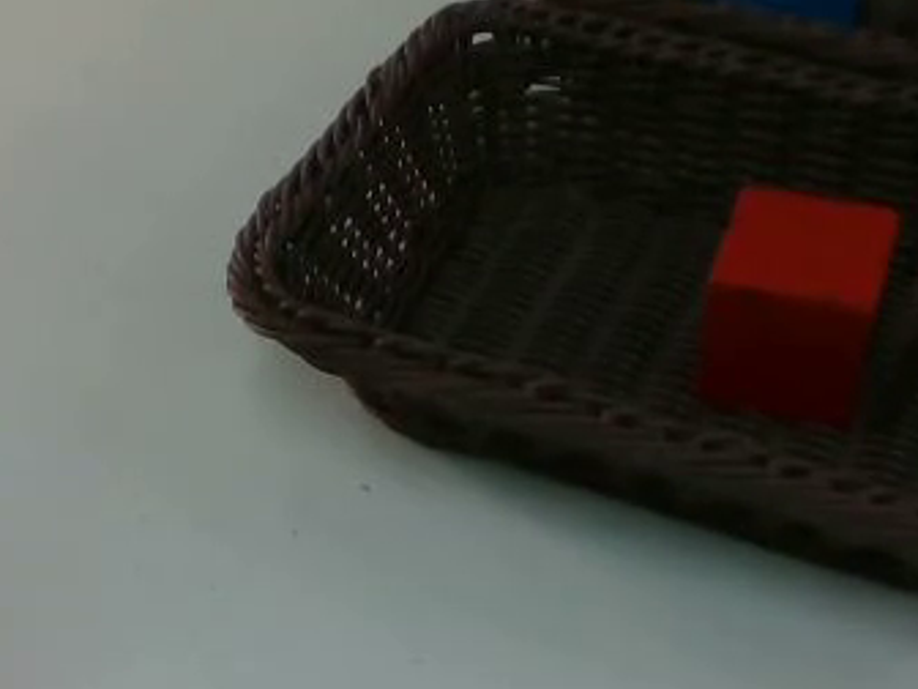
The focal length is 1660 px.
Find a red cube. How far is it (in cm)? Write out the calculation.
Location: (799, 299)
Endpoints: (766, 415), (817, 197)
Span in the image = sqrt((817 - 766)^2 + (415 - 197)^2) = 224 px
True span ≈ 6.8 cm
Depth = focal length * true span / span in the image = 1660 * 6.8 / 224 = 50.4 cm
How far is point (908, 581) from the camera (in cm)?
48.6
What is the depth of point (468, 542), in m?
0.513
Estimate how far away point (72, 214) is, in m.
0.628
